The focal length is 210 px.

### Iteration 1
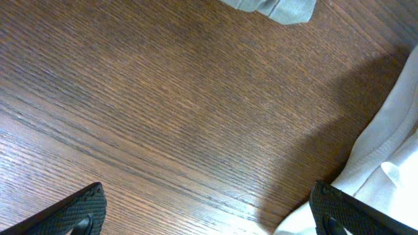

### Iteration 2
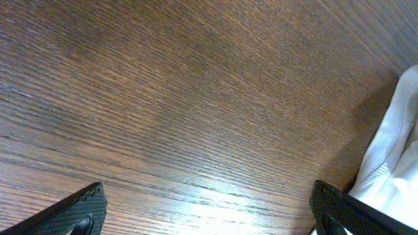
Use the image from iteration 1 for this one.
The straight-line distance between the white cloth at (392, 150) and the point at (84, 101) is 232 mm.
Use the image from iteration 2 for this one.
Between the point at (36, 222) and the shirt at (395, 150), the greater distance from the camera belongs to the shirt at (395, 150).
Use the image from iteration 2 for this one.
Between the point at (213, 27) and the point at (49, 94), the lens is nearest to the point at (49, 94).
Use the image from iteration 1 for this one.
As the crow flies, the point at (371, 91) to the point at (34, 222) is 211 mm.
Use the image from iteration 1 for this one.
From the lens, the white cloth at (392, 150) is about 171 mm away.
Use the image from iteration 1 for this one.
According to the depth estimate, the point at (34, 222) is 61 mm from the camera.
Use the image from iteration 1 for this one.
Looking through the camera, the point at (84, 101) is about 130 mm away.
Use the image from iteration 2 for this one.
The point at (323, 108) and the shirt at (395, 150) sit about 86 mm from each other.
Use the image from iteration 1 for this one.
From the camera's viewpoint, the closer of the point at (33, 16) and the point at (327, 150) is the point at (33, 16).
